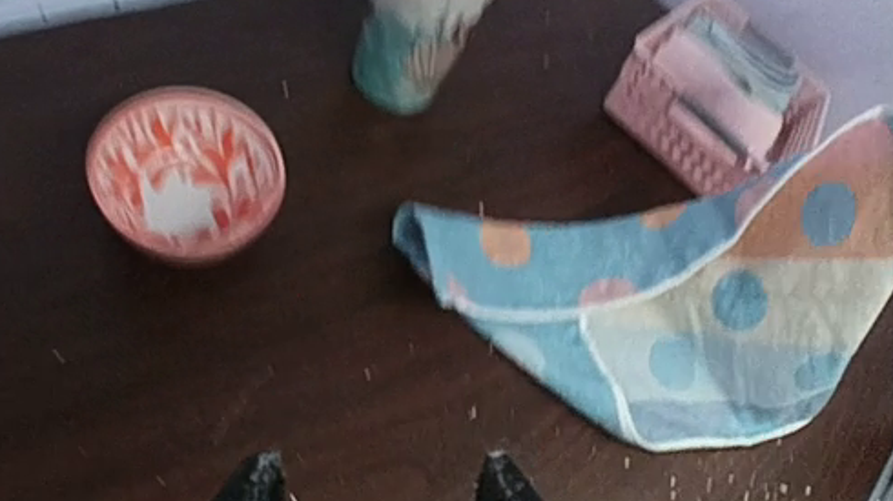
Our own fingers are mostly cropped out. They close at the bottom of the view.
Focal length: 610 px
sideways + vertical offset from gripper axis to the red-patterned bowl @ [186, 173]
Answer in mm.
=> Left: 124 mm and down: 77 mm.
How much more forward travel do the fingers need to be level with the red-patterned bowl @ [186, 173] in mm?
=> 286 mm.
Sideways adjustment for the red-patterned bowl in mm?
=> Left: 124 mm.
